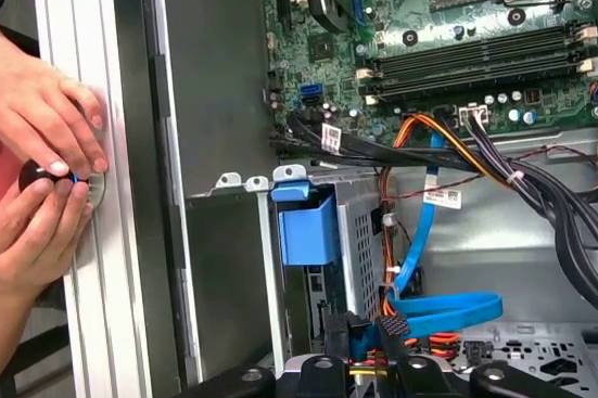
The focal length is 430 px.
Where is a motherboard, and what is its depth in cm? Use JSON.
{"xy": [468, 2], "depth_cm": 31.0}
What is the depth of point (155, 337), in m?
0.21
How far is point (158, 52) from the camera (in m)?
0.22
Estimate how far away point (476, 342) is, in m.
0.30
